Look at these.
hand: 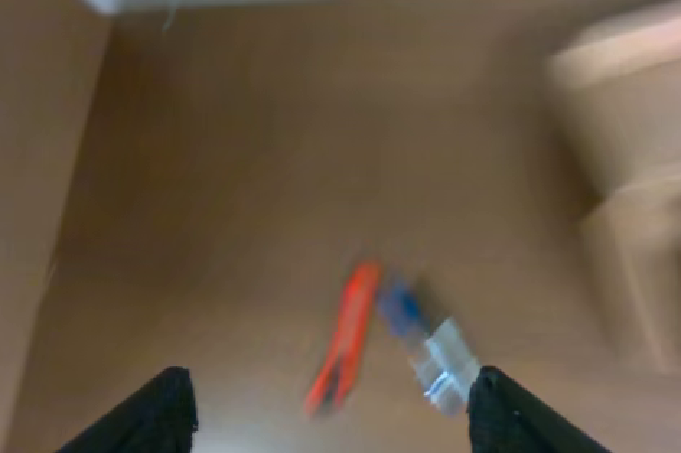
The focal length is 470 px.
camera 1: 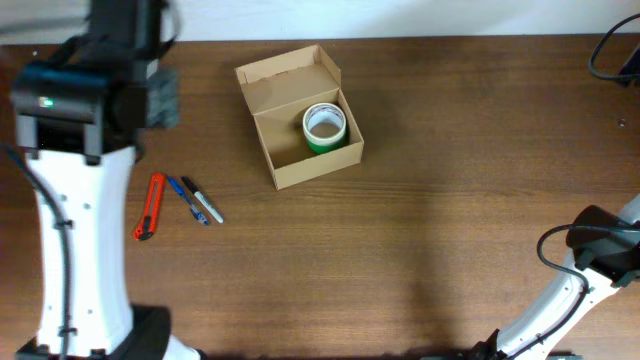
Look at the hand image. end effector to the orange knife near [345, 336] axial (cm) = 30.8
